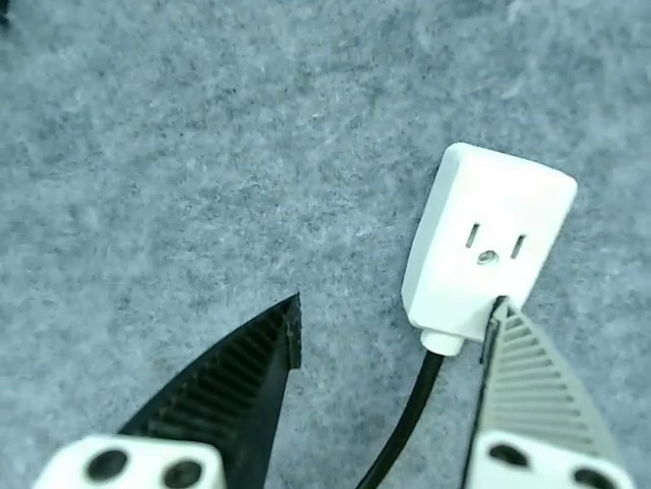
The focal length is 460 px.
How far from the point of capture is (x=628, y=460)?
15.8 cm

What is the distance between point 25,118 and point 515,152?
0.133 m

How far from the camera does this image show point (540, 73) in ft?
0.392

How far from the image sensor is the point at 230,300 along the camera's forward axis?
0.140 metres

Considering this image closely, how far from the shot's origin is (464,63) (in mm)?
119

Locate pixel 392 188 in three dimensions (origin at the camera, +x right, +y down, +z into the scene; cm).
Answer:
(1.9, -1.6, 12.9)

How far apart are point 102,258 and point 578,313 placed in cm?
14.4

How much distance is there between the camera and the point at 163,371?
0.149 meters

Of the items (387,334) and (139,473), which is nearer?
(139,473)

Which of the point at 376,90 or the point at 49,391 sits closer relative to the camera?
the point at 376,90

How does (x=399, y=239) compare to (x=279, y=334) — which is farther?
(x=399, y=239)

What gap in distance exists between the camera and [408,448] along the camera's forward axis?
157 mm

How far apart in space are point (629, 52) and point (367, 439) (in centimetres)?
13.7

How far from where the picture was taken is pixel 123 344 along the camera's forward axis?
145mm

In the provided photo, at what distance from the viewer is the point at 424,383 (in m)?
0.140

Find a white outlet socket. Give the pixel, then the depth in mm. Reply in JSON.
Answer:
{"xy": [488, 238], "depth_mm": 118}

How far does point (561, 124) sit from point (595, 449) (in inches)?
3.30

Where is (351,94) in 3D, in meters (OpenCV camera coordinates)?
(0.007, -0.040, 0.121)
